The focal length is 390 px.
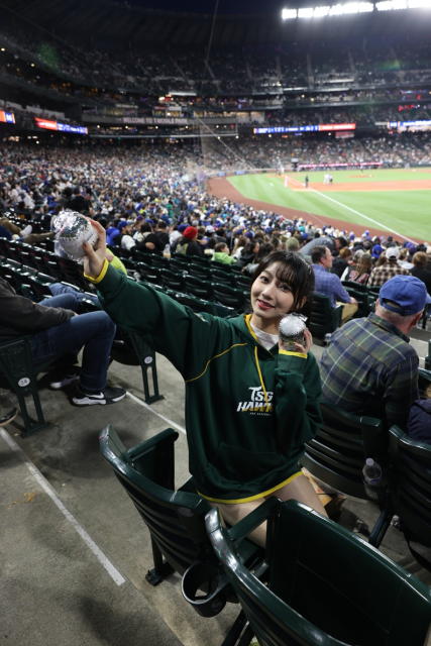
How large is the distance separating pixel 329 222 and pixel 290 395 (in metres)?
23.7

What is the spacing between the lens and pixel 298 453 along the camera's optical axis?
2.21m

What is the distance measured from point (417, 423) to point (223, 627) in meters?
1.59

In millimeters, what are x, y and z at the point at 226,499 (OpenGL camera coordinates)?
(58, -921, -2045)

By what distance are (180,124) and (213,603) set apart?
7471cm

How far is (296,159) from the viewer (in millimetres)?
60562

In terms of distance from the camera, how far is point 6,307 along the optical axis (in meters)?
3.25

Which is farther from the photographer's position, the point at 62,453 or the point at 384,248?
the point at 384,248

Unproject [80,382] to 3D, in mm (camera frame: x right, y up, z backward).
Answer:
(-1432, -625, -4141)

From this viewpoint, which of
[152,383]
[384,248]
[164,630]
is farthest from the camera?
[384,248]

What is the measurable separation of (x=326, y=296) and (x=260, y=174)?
184ft

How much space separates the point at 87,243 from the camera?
161 centimetres

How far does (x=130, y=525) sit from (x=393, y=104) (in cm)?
8535

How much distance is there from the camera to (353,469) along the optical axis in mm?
2648

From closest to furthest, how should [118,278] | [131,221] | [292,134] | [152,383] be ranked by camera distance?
[118,278] → [152,383] → [131,221] → [292,134]

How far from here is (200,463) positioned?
201 centimetres

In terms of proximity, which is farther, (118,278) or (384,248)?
(384,248)

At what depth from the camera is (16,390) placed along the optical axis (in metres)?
3.51

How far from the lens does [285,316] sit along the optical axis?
2.10 meters

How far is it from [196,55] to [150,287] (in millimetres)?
92679

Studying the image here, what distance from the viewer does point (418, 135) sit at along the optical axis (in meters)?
65.9

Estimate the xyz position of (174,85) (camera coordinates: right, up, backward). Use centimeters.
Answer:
(-758, 4356, -7169)

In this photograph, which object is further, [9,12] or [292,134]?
[292,134]
